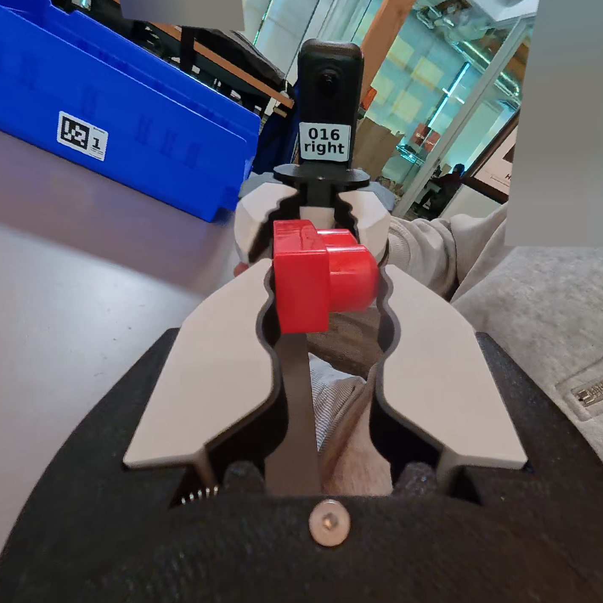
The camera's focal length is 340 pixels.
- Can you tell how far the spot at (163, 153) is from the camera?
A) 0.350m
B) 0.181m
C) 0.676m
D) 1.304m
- A)
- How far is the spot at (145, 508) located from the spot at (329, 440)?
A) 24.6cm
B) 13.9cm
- A)
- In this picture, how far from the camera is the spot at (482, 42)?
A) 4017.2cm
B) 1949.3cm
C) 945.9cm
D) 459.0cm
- D)
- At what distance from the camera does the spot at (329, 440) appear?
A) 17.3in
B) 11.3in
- B)
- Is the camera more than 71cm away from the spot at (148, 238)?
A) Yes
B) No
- B)
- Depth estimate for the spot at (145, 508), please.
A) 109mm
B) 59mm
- B)
